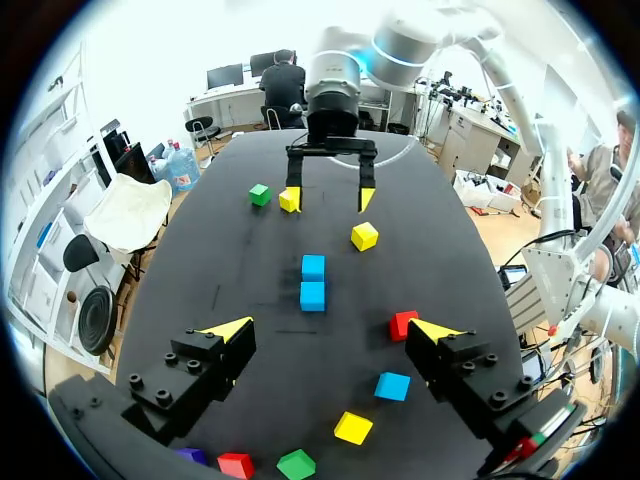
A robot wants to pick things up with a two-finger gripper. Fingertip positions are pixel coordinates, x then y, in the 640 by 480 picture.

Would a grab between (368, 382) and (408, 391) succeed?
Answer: Yes

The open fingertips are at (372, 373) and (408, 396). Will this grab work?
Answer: Yes

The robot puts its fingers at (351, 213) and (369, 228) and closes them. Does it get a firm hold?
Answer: No

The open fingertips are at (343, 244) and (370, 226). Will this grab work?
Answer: Yes

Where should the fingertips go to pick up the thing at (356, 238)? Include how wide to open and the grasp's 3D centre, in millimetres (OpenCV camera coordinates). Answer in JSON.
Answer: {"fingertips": [[347, 250], [384, 241]], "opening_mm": 68, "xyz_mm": [60, 2, 338]}

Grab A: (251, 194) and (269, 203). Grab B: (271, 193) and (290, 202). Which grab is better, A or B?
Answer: A

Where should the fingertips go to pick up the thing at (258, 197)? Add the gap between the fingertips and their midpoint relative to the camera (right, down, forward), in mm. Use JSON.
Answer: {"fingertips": [[242, 203], [279, 192]], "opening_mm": 81, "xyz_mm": [-141, -94, 406]}

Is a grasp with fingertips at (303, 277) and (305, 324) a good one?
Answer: Yes

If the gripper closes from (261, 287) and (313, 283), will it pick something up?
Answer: No

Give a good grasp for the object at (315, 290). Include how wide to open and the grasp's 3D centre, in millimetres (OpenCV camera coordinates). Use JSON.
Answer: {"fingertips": [[294, 299], [331, 300]], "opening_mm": 51, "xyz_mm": [-23, 74, 277]}

